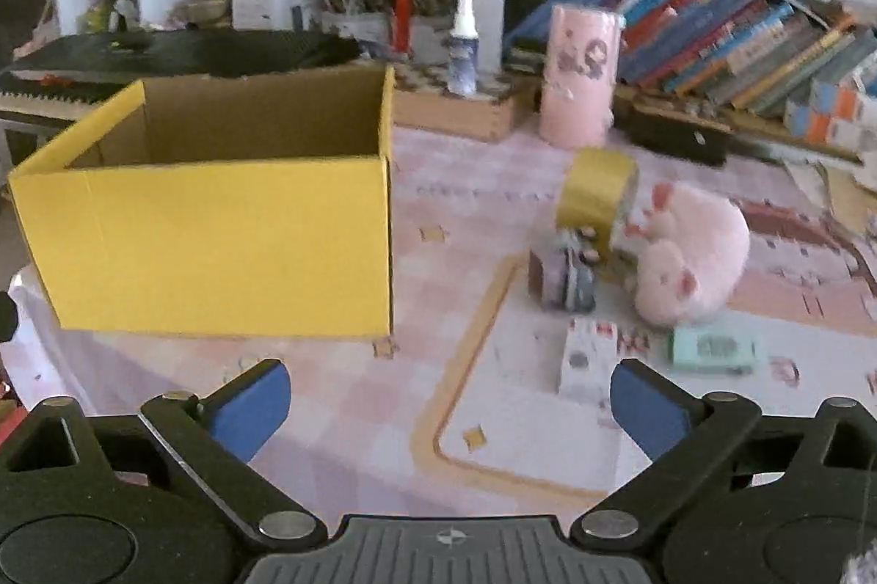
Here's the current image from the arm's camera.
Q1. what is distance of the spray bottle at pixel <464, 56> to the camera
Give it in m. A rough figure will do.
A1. about 0.61 m

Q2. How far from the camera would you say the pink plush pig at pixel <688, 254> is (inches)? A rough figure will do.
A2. about 13 in

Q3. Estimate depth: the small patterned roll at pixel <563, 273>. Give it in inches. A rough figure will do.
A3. about 14 in

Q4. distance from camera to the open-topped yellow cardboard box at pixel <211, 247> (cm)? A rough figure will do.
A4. about 28 cm

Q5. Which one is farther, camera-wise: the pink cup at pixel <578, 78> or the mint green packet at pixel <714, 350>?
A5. the pink cup

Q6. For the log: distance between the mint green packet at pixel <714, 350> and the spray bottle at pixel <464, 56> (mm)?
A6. about 436 mm

